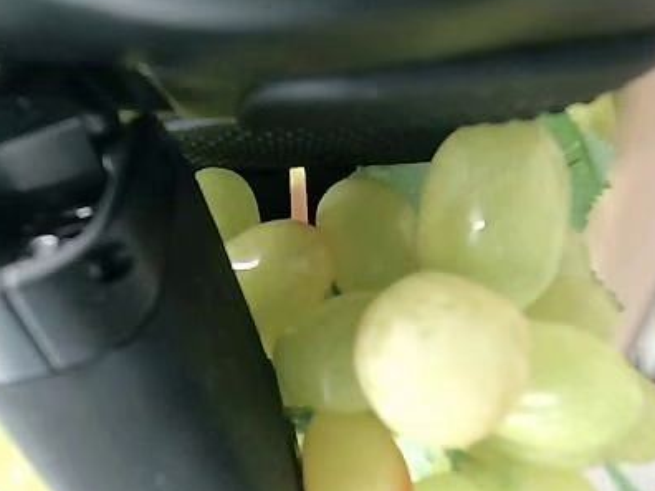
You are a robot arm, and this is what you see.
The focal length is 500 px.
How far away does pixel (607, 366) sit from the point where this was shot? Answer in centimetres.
8.6 centimetres
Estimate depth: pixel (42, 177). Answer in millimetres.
51 millimetres
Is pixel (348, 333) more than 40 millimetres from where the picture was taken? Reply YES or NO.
YES
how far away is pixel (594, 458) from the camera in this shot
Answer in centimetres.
8.7 centimetres
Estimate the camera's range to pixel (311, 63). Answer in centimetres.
5.6 centimetres
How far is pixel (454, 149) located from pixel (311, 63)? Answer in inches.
1.4 inches
